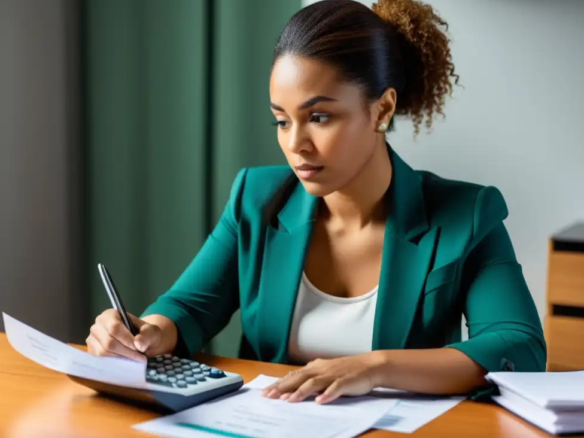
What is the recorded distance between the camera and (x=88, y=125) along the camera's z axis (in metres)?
2.90

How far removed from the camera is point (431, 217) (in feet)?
5.04

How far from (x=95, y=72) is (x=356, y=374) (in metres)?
2.05

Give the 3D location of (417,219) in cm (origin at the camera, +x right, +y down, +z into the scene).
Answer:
(25, 0, 153)

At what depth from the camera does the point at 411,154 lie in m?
2.75

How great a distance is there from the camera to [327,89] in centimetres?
142

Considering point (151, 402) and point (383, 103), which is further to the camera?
point (383, 103)

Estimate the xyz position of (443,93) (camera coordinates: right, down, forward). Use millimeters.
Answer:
(328, -272, 1690)

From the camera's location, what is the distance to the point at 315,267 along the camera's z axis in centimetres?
159

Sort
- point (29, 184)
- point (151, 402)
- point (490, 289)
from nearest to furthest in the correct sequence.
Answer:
point (151, 402) → point (490, 289) → point (29, 184)

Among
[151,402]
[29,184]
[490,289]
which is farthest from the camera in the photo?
[29,184]

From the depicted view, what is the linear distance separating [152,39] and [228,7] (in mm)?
303

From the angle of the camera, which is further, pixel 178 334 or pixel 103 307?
pixel 103 307

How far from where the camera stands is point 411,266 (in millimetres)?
1477

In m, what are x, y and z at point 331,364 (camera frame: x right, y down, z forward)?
(0.06, 0.21, 1.15)

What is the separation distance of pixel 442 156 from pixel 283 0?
2.52 feet

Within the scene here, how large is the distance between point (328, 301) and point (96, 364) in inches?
22.1

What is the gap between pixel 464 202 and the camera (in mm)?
1527

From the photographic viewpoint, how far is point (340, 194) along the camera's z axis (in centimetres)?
160

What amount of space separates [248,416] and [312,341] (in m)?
0.49

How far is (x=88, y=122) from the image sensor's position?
2.90 meters

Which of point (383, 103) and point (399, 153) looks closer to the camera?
point (383, 103)

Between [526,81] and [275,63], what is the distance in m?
1.40
